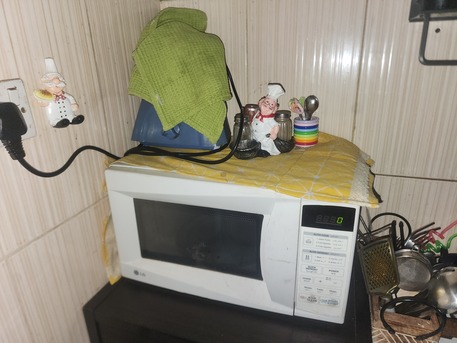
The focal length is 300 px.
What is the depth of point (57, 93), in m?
0.461
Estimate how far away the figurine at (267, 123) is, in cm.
61.0
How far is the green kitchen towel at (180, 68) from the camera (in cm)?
64.7
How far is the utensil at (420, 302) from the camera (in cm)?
49.0
